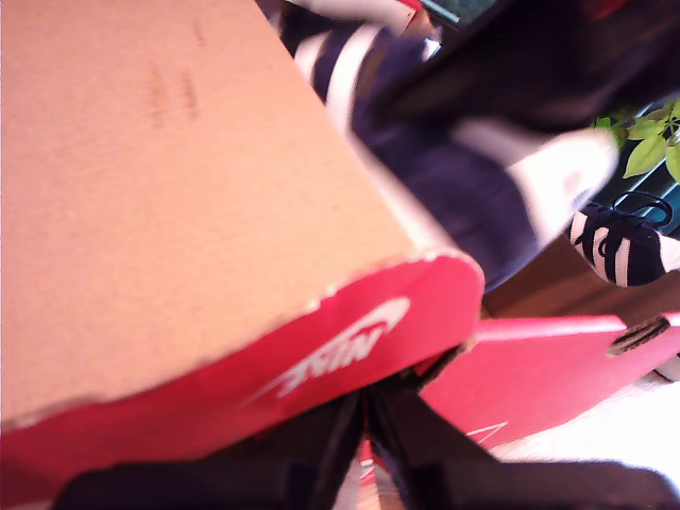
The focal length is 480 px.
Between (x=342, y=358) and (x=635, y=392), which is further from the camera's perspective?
(x=635, y=392)

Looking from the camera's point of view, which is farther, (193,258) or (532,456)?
(532,456)

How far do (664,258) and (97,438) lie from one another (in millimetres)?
504

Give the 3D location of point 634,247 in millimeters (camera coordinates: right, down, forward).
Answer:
(268, -17, 460)

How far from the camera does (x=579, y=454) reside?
12.13 inches

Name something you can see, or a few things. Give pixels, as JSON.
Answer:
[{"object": "red lid", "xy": [351, 340]}]

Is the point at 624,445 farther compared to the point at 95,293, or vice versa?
the point at 624,445

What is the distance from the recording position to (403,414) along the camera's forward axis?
0.308 ft

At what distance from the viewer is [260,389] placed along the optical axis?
8.4 cm

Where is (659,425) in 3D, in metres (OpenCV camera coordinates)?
(0.247, 0.130, 0.389)

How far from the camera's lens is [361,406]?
113 mm

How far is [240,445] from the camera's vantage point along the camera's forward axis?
0.09m

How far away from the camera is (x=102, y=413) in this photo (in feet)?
0.23

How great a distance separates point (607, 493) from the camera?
0.172 ft

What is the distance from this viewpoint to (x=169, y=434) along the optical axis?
0.264 ft

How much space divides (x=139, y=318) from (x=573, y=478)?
6.2 centimetres

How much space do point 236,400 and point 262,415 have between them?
0.034ft

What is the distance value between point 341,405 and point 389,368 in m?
0.01
